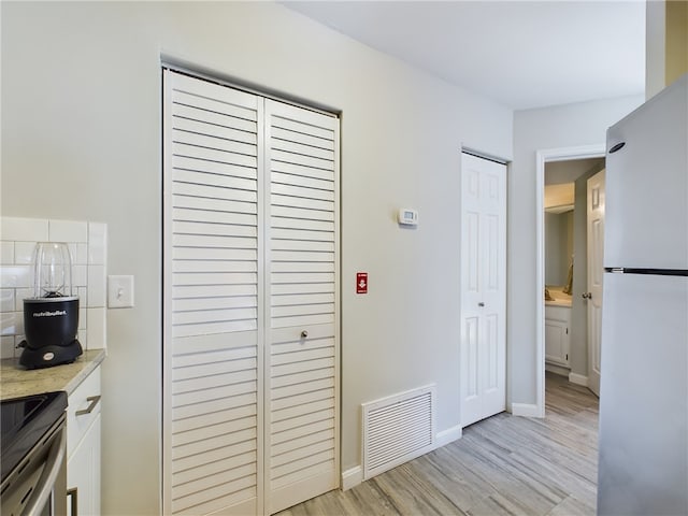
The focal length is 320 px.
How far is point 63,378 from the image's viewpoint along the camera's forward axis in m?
0.93

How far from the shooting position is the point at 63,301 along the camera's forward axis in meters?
1.06

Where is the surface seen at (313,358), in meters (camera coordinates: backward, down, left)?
(-1.74, 0.55, 0.17)

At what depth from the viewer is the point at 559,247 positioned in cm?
460

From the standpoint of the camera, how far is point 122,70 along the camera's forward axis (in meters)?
1.27

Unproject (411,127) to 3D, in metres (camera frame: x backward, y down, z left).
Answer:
(-2.12, -0.88, -0.45)

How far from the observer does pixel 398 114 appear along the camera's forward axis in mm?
2059

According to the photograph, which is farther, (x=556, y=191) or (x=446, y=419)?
(x=556, y=191)

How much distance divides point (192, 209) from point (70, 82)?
62 cm

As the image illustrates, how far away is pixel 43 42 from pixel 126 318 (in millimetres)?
1070

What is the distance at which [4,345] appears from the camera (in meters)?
1.10

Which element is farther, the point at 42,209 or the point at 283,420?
the point at 283,420

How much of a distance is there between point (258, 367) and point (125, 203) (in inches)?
37.1

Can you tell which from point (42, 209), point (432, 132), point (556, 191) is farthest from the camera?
point (556, 191)

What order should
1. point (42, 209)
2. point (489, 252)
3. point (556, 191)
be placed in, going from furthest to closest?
point (556, 191), point (489, 252), point (42, 209)

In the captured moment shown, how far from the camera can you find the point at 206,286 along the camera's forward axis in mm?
1462

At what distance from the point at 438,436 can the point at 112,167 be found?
2496 mm

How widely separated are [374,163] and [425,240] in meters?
0.64

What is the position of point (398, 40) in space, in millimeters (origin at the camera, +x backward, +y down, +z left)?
(-1884, -1300, -324)

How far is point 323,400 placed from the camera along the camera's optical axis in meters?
1.78

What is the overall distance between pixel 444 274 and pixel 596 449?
1.62 meters

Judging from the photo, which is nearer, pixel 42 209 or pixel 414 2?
pixel 42 209

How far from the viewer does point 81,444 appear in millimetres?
1022
